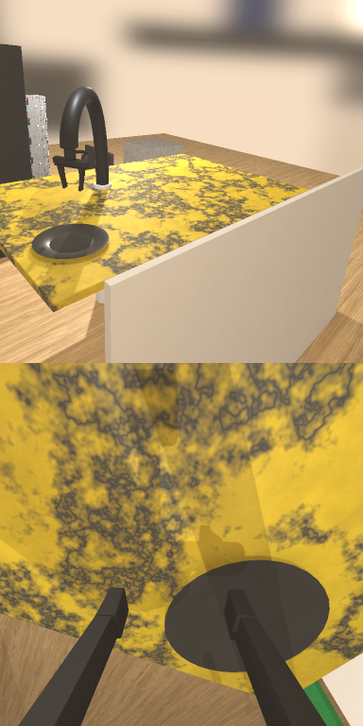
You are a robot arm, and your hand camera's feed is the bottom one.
L/R of the plate w.r.t. gripper: right
end effector to the plate axial (centimeters): 11.4
